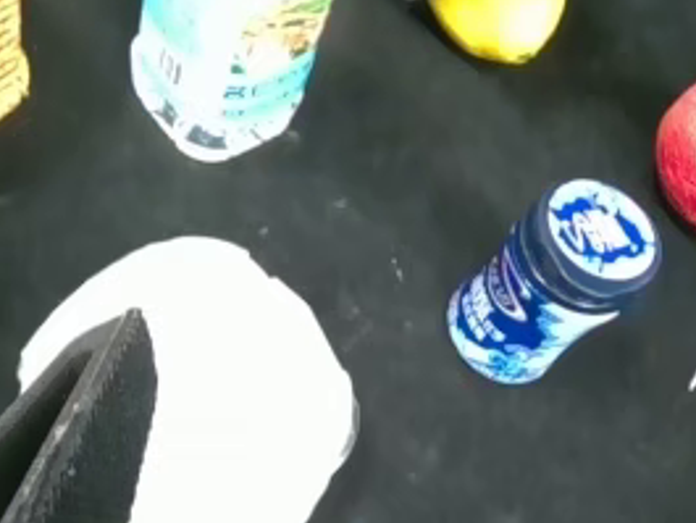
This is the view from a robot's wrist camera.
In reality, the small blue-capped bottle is 4.3 centimetres wide.
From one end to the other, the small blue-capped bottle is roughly 8.6 centimetres.
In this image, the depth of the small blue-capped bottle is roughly 27.6 centimetres.
